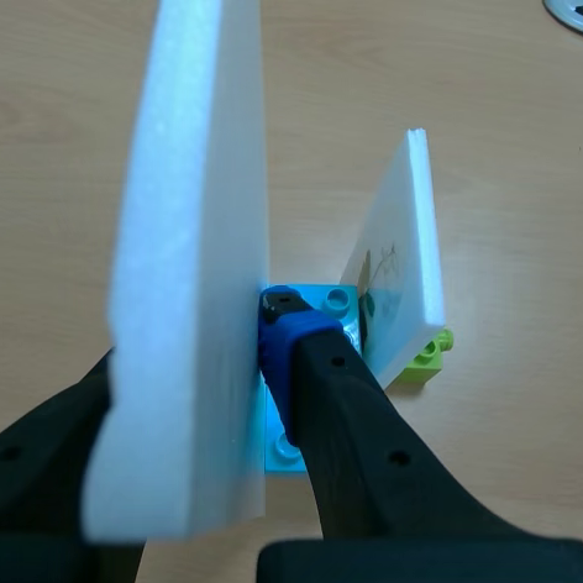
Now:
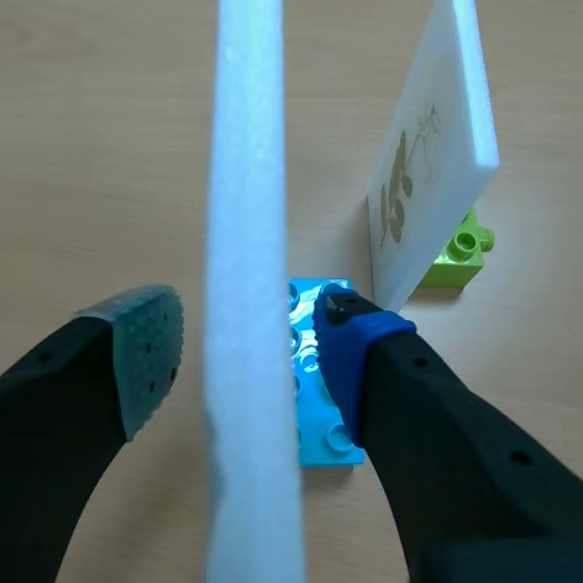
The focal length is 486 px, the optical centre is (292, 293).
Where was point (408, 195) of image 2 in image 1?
[370, 313]
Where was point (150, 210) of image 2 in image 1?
hidden
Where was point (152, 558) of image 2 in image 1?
out of view
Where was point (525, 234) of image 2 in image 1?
[485, 330]
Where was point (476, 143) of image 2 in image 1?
[425, 302]
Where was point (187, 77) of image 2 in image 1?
hidden
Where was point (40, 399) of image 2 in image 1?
on the gripper
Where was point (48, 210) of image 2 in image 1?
[35, 291]
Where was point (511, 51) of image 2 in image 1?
[479, 150]
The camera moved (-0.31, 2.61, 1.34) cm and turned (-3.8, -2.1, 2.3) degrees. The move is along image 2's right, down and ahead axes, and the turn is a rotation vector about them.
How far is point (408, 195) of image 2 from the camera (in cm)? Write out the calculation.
In image 1: (370, 313)
Lens distortion: small
With the camera's turn undone = (370, 313) rotated by (3.8, 2.1, -2.3) degrees = (388, 277)
Parallax in y = 277 - 195 = 82 px
Pixels from centre = 277 - 293 = -16 px
Depth = (focal length · move down - pixels from centre · move ahead) / parallax = (486 · 2.61 - (-16) · 1.34) / 82 = (1268.46 - (-21.44)) / 82 = 1289.9 / 82 = 15.7 cm
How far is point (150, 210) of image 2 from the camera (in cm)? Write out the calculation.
In image 1: hidden, so can't triangulate
Depth ≈ 21.7 cm
